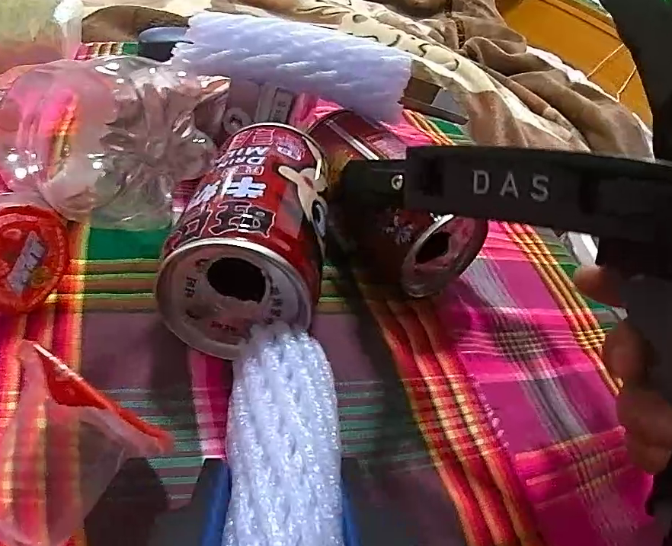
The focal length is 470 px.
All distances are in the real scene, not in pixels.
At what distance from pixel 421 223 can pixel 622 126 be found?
88.4 centimetres

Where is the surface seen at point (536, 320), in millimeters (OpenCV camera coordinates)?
(105, 22, 228)

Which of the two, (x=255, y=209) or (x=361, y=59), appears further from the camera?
(x=361, y=59)

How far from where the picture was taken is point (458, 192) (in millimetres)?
123

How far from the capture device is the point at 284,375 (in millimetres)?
115

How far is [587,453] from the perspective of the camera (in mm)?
172

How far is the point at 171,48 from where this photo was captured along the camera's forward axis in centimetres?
32.8

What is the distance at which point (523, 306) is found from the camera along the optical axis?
233mm

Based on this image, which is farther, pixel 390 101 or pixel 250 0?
pixel 250 0

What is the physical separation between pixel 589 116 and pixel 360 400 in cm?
92.3

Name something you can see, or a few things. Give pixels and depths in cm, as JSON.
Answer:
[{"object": "red drink can", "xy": [247, 237], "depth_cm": 12.6}]

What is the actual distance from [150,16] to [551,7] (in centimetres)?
159.4

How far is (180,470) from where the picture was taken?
11.7 cm

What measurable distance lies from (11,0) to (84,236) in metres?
0.252

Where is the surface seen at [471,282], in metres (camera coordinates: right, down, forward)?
(0.068, 0.004, 0.231)

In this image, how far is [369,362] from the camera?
0.558ft

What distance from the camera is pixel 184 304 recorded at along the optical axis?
0.134 meters
